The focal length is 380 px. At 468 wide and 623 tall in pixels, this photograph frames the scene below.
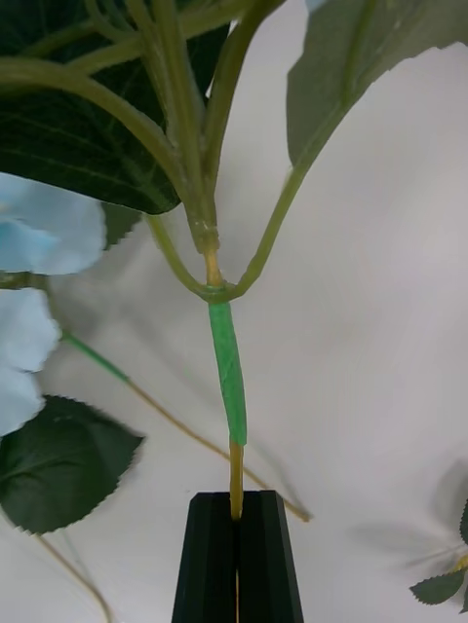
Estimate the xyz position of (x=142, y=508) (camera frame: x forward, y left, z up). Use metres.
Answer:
(0.290, 0.066, -0.150)

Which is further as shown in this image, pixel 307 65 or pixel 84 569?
pixel 84 569

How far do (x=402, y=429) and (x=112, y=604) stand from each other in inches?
12.45

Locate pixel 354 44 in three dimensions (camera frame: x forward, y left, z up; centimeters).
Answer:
(15.3, -5.0, 10.8)

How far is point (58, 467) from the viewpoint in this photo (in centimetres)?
25.5

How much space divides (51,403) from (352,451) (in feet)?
0.661

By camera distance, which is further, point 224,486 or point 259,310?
point 224,486

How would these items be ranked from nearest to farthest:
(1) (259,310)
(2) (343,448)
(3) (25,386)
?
(3) (25,386)
(1) (259,310)
(2) (343,448)

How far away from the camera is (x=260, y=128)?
6.91 inches

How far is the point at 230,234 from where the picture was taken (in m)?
0.197

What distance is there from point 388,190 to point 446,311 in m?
0.068

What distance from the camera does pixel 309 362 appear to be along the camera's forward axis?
0.708 ft

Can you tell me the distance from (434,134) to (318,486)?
0.688 feet

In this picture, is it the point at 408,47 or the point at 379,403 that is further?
the point at 379,403

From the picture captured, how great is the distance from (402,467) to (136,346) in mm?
177

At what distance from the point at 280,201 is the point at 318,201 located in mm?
18

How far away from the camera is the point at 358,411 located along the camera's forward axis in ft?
0.724

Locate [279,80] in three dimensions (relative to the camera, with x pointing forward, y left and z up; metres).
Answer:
(0.167, -0.022, 0.102)

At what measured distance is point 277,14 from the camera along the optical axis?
6.17 inches

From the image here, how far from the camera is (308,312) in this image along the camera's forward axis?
205 mm

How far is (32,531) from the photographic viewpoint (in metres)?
0.244

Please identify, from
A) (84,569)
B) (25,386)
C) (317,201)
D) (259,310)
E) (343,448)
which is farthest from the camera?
(84,569)

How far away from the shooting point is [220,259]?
0.667 feet
